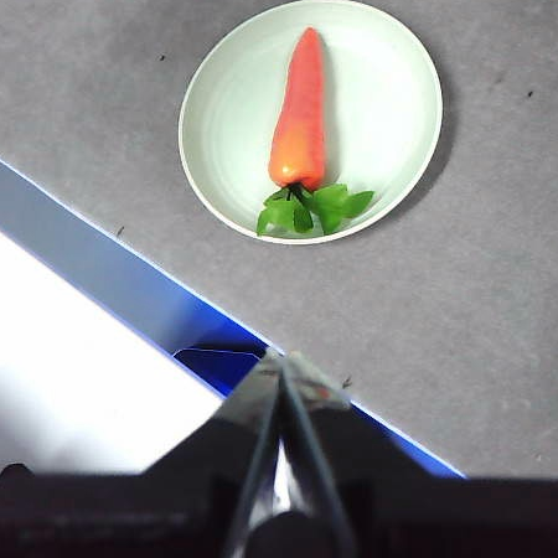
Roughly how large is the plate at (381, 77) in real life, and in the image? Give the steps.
Real size ≈ 19.7 cm
Opposite edges: (179, 121), (440, 121)
Size in the image = 440 - 179 = 261 px
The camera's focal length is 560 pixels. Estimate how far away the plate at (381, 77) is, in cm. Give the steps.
Distance from the camera = focal length * real size / size in the image = 560 * 19.7 / 261 = 42.3 cm
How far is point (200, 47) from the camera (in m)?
0.483
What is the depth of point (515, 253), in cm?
37.9
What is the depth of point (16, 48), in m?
0.527
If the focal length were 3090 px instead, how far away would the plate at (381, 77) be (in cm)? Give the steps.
Distance from the camera = focal length * real size / size in the image = 3090 * 19.7 / 261 = 233.2 cm
